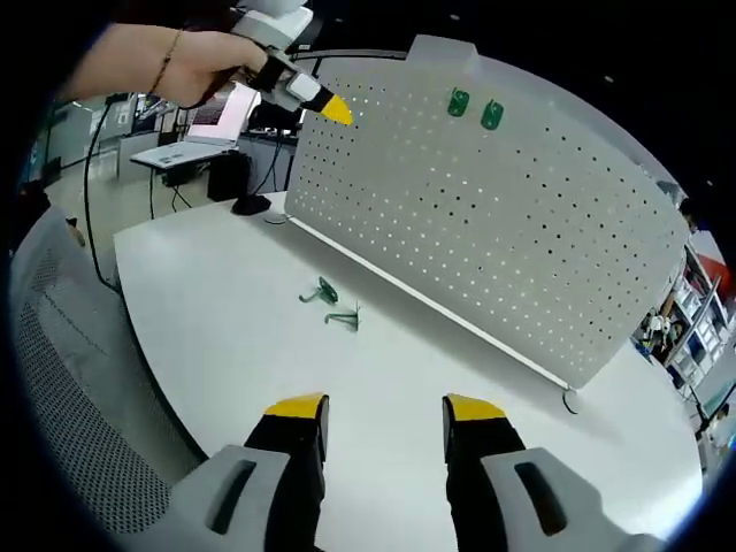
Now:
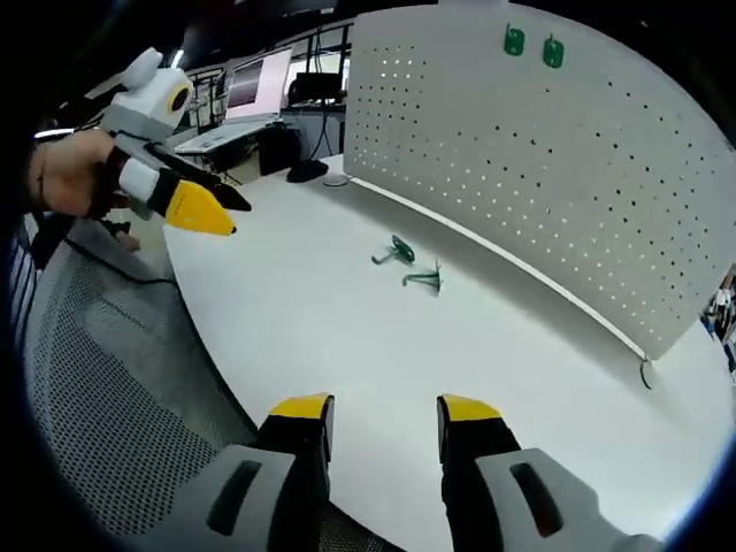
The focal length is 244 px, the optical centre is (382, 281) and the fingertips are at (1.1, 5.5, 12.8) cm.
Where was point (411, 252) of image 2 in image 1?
[335, 293]
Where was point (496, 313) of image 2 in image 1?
[409, 350]
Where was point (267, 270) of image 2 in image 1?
[206, 295]
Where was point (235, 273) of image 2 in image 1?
[177, 293]
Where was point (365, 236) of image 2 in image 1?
[294, 275]
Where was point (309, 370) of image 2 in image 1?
[238, 394]
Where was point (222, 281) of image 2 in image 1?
[165, 299]
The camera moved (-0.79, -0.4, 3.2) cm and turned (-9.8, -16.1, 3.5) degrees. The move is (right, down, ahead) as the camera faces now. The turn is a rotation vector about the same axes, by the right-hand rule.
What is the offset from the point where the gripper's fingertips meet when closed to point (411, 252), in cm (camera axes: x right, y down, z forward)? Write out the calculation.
Same point in image 1: (335, 293)
Lens distortion: small
Without the rotation = (335, 293) rotated by (9.8, 16.1, -3.5) degrees = (404, 252)
Disparity in x = 404 - 411 = -7 px, too small to triangulate
Depth by eye ~ 29.8 cm
Right of the camera ~ 3.7 cm
Down from the camera ~ -3.7 cm
From the fingertips = (right, down, depth) - fingertips = (3.7, -3.7, 29.8) - (1.1, 5.5, 12.8) = (2.6, -9.2, 17.0) cm
Is that point where the fingertips would close? no
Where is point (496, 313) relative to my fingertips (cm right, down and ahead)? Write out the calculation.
Same point in image 1: (409, 350)
Lens distortion: too large to triangulate
Depth by eye ~ 25.7 cm
Right of the camera ~ 13.1 cm
Down from the camera ~ 3.6 cm
From the fingertips = (right, down, depth) - fingertips = (13.1, 3.6, 25.7) - (1.1, 5.5, 12.8) = (12.0, -1.9, 12.9) cm
Is that point where the fingertips would close? no
